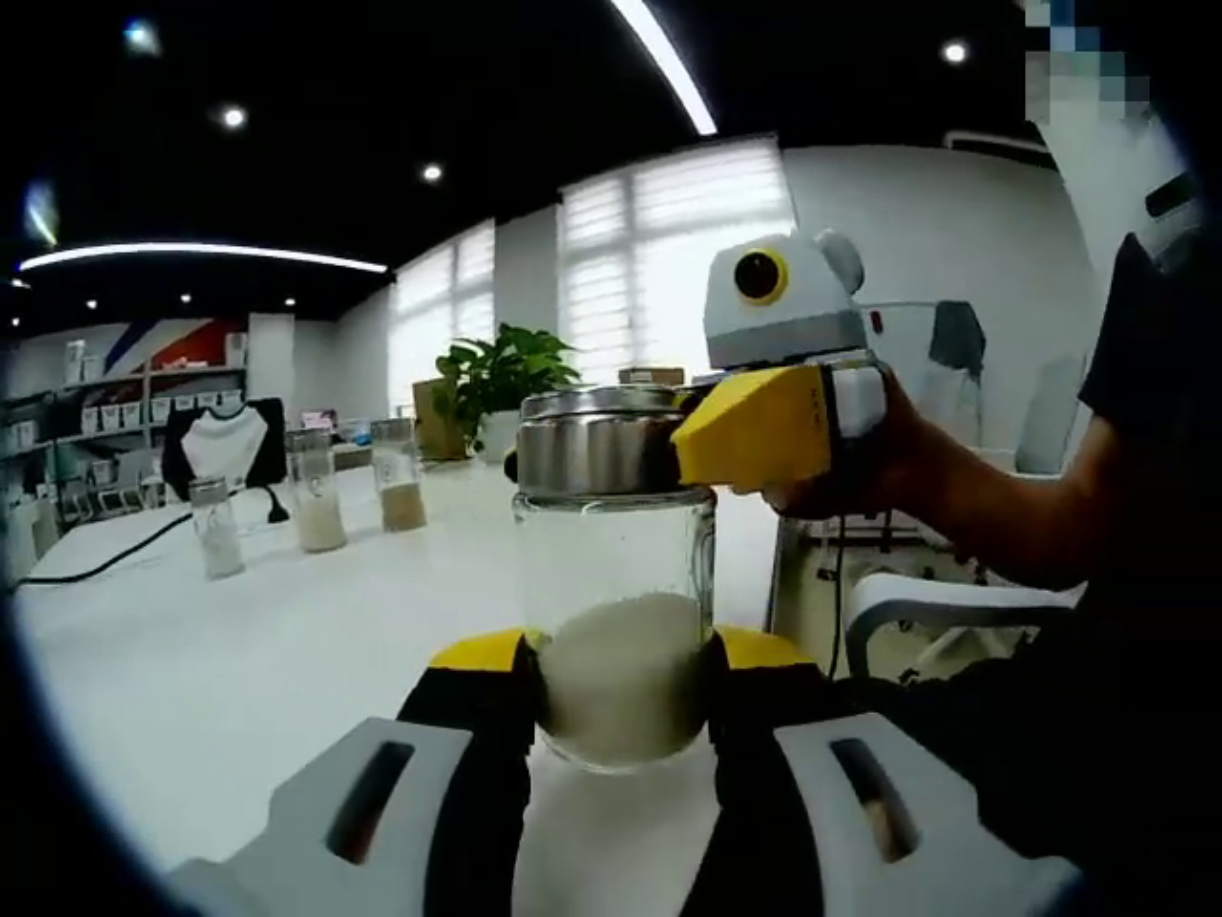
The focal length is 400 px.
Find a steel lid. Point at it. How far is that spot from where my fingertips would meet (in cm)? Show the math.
Where the fingertips would meet: pixel (616, 609), depth ≈ 12.4 cm
Steel lid: pixel (592, 444), depth ≈ 7.7 cm
Ahead = object depth - fingertip depth = 7.7 - 12.4 = -4.7 cm
Right of the fingertips ≈ -0.3 cm
Down from the fingertips ≈ -5.2 cm
Total distance = sqrt(ahead^2 + right^2 + down^2) = sqrt((-4.7)^2 + (-0.3)^2 + (-5.2)^2) = 7.0 cm
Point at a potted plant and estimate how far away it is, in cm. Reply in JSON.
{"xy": [501, 373], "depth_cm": 94.2}
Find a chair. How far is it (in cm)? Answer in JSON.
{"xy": [917, 612], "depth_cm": 27.0}
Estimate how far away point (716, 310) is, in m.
0.180
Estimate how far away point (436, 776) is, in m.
0.045
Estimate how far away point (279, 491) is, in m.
0.639
